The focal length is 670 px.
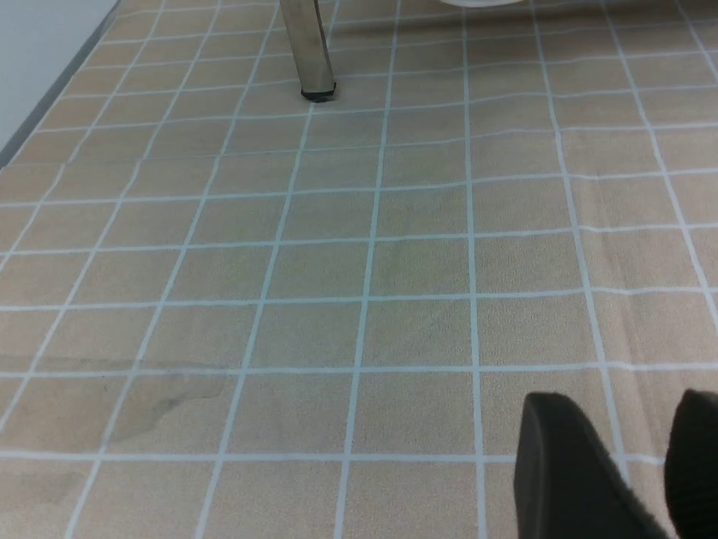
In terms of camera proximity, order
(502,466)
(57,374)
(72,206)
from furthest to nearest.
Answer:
(72,206)
(57,374)
(502,466)

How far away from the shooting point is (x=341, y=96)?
1.453 feet

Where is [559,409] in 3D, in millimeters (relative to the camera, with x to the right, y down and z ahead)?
(32, 22, 107)

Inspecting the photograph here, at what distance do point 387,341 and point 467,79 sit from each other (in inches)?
8.61

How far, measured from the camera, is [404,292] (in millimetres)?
313

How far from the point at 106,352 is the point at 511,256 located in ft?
0.637

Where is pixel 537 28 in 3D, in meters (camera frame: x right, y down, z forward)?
(0.124, -0.167, 0.472)

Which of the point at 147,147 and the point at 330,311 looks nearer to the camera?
the point at 330,311

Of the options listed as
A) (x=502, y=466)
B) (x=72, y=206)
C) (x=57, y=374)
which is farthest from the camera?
(x=72, y=206)

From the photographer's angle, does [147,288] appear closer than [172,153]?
Yes

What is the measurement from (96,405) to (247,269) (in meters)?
0.094

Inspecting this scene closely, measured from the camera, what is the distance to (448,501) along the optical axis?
9.38 inches

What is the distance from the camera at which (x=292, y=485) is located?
25.1cm

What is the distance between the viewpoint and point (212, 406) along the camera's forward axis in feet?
0.927

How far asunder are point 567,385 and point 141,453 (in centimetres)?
17.1

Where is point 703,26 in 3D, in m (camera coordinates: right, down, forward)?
(0.223, -0.157, 0.441)

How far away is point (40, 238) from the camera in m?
0.382

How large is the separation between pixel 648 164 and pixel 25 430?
32.3cm

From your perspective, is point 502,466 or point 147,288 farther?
point 147,288

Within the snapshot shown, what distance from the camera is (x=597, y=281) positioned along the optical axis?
0.302 metres

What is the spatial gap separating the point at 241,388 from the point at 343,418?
0.048 metres

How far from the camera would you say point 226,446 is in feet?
0.877

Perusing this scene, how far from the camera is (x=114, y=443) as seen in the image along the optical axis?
10.86 inches
